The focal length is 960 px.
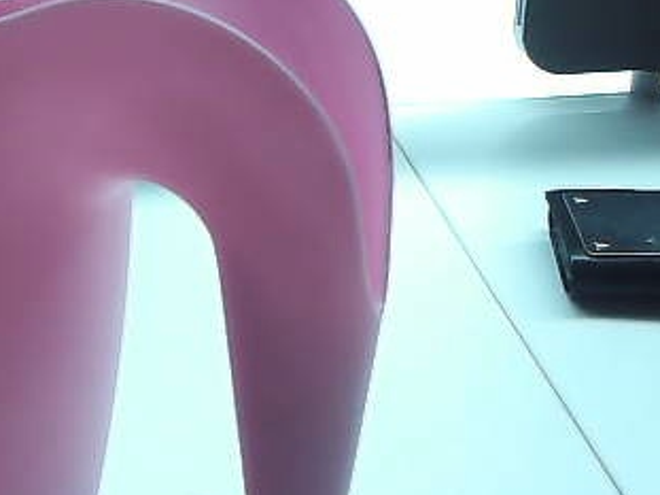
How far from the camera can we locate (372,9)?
3.040 feet

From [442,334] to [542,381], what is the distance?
50 mm

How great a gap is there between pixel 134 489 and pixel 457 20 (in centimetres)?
64.5

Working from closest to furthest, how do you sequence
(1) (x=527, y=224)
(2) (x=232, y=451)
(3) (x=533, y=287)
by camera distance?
(2) (x=232, y=451)
(3) (x=533, y=287)
(1) (x=527, y=224)

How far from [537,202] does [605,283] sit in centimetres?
11.4

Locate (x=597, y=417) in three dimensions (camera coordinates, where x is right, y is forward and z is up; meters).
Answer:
(0.104, 0.399, -0.066)

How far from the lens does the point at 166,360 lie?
1.385ft

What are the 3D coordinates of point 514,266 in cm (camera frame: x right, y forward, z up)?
(9.3, 50.2, -0.9)

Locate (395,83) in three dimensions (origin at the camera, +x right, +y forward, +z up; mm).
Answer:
(51, 747, 127)

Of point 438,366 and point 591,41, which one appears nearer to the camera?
point 438,366

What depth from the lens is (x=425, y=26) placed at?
34.62 inches

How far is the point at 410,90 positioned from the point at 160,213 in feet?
0.88

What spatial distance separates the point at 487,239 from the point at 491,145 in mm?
131

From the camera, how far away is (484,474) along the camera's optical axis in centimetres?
36.9

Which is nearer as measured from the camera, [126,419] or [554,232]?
[126,419]

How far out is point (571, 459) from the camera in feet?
1.24

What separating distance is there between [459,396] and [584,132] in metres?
0.31

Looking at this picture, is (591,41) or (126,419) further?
(591,41)

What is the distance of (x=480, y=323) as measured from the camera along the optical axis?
0.46 m

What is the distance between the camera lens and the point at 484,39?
2.787 feet

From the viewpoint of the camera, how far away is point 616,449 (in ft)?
1.26

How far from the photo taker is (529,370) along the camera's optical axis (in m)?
0.42

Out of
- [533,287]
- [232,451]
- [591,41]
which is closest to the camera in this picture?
[232,451]
